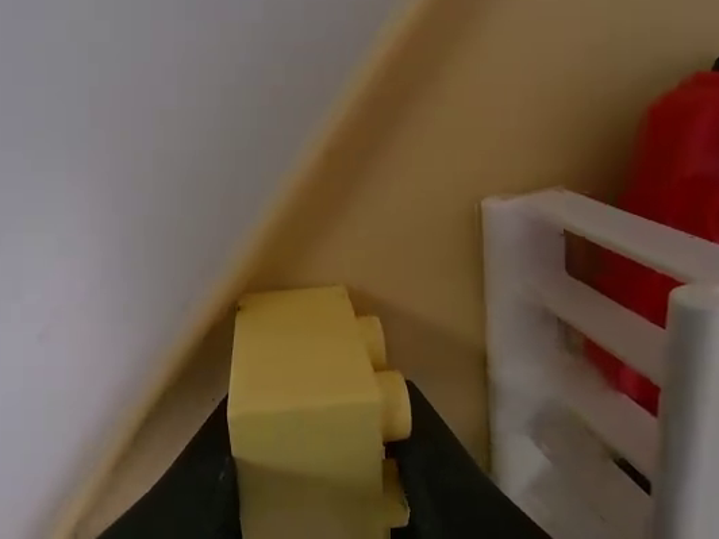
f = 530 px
Distance from the claw tips to the pale yellow brick located at (304, 431) is estimated at 1.2 inches.
